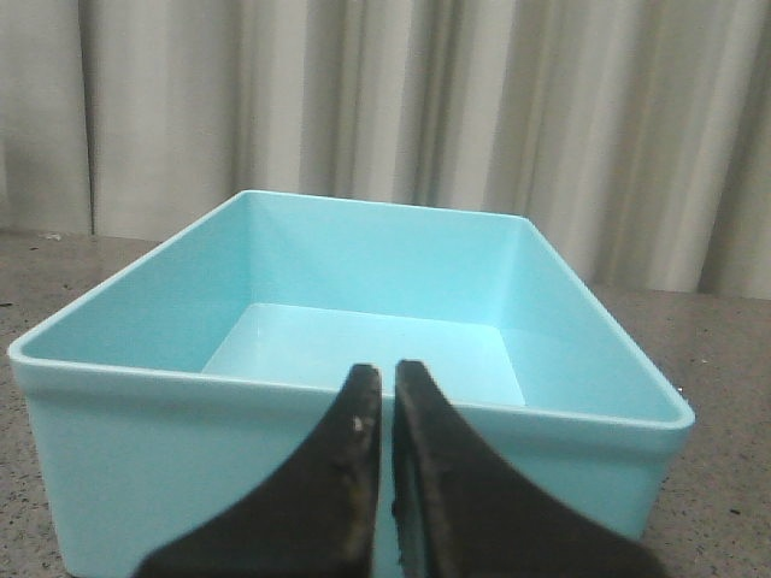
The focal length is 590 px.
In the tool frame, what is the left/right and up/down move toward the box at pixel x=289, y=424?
Go 3 centimeters to the left and 5 centimeters down.

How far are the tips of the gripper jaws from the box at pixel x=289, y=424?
I'd put it at 10 centimeters.

